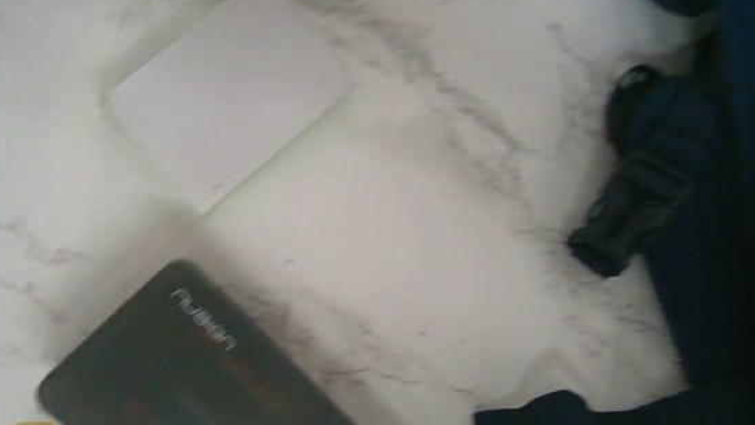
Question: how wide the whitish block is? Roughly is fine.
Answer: about 5 centimeters

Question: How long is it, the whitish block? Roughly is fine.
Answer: about 8 centimeters

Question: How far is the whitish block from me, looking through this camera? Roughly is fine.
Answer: about 20 centimeters

